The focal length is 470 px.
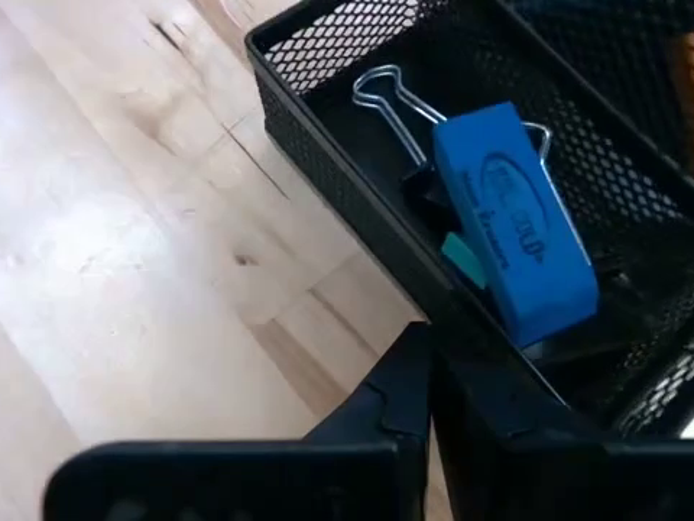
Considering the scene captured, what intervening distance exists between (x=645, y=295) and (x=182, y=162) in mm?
132

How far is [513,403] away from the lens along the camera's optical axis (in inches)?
2.57

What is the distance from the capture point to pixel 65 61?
13.7cm

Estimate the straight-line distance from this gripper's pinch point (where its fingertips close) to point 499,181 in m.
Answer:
0.041

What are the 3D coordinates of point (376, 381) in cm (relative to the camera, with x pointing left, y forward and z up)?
(-0.5, 7.4, -1.9)

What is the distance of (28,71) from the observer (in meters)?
0.136

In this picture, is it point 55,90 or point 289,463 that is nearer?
point 289,463

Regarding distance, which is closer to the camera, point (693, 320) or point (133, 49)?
point (693, 320)

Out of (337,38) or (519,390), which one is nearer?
(519,390)

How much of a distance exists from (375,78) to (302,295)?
0.232ft

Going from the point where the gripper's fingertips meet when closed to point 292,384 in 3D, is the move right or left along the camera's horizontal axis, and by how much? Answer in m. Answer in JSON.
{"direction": "left", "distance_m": 0.033}

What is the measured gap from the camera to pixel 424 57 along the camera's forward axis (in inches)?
5.72

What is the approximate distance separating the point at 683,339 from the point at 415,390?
88 millimetres

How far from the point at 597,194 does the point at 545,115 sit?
30 mm

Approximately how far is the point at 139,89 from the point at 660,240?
15.6 centimetres

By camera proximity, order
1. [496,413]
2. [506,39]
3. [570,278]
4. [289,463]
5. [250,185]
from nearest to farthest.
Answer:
1. [289,463]
2. [496,413]
3. [570,278]
4. [250,185]
5. [506,39]

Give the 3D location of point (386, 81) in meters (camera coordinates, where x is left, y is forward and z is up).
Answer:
(-0.012, 0.142, 0.055)

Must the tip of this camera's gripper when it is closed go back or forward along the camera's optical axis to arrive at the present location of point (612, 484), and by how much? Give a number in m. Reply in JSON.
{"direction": "back", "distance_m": 0.074}

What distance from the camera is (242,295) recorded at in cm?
11.9

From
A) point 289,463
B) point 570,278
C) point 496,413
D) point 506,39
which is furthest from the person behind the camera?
point 506,39

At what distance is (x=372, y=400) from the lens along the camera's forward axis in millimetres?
68

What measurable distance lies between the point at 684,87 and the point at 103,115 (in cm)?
17.3

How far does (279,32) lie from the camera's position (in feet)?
0.392

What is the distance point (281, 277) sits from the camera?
0.394ft

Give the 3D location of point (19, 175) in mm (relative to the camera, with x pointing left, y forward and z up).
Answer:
(83, 126, 22)

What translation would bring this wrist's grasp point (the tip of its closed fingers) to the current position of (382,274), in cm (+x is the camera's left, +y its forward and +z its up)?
(1.1, 1.2, 1.5)

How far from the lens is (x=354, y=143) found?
5.41 inches
